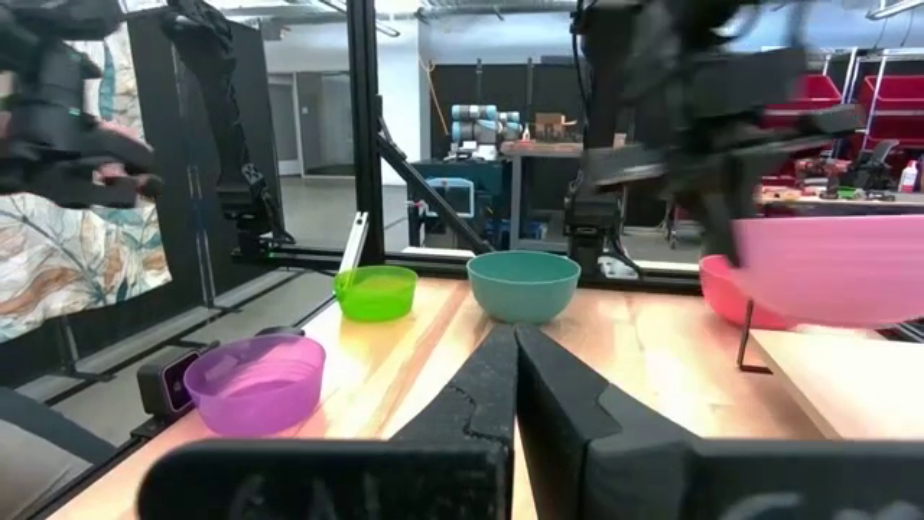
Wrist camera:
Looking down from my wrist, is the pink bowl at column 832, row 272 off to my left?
no
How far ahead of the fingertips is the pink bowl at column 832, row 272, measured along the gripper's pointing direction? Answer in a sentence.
Projected onto the approach axis, the distance from the fingertips to the pink bowl at column 832, row 272 comes to 18.1 centimeters.
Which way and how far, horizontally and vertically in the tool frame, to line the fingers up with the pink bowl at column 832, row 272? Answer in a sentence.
The sideways and vertical offset from the gripper's axis to the pink bowl at column 832, row 272 is 22.7 centimeters to the right and 5.4 centimeters down.
